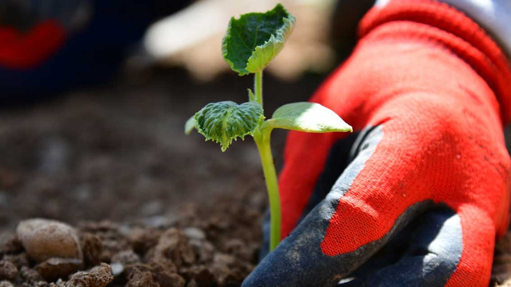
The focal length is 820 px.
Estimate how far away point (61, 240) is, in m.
0.48
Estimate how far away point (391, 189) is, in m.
0.43
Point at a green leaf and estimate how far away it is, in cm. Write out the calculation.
Pixel: (306, 119)
Edges: (266, 121), (350, 126)
Apparent size = √((350 - 266)² + (126 - 121)²) = 84 px
True size ≈ 4.2 cm
Distance from the camera = focal length × true size / apparent size = 820 × 4.2 / 84 = 41.0 cm
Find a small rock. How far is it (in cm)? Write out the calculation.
Pixel: (48, 239)
Edges: (16, 230), (80, 248)
Apparent size = √((80 - 16)² + (248 - 230)²) = 66 px
True size ≈ 3.9 cm
Distance from the camera = focal length × true size / apparent size = 820 × 3.9 / 66 = 48.5 cm
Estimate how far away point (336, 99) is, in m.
0.50
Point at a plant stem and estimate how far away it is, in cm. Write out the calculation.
Pixel: (270, 185)
Edges: (263, 132), (277, 244)
Apparent size = √((277 - 263)² + (244 - 132)²) = 113 px
True size ≈ 6.2 cm
Distance from the camera = focal length × true size / apparent size = 820 × 6.2 / 113 = 45.0 cm
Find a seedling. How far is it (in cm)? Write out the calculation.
Pixel: (250, 116)
Edges: (252, 14), (272, 249)
Apparent size = √((272 - 252)² + (249 - 14)²) = 236 px
True size ≈ 12.1 cm
Distance from the camera = focal length × true size / apparent size = 820 × 12.1 / 236 = 42.0 cm
